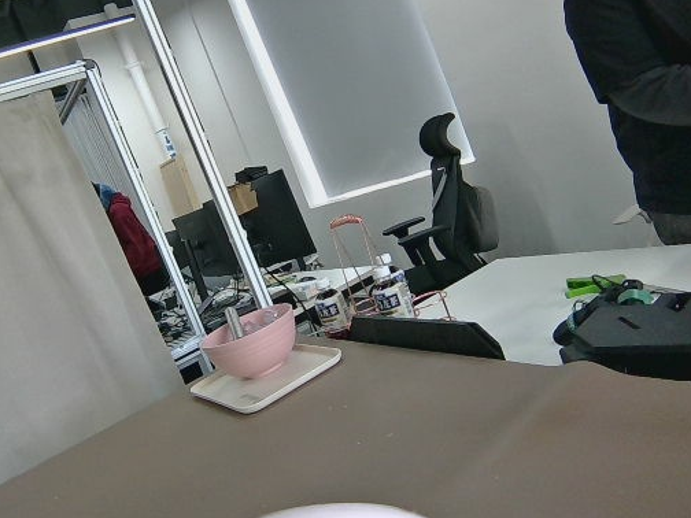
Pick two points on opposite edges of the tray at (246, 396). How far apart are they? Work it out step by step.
True size ≈ 26.1 cm
Opposite edges: (208, 400), (341, 356)
Size in the image = √((341 − 208)² + (400 − 356)²) = 140 px
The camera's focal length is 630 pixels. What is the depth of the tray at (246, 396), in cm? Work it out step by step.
Depth = focal length × true size ÷ size in the image = 630 × 26.1 ÷ 140 = 117.5 cm
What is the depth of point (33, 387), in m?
1.79
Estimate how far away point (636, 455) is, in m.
0.56
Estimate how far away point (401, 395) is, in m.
0.90
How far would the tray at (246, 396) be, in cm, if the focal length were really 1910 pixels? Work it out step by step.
Depth = focal length × true size ÷ size in the image = 1910 × 26.1 ÷ 140 = 356.1 cm
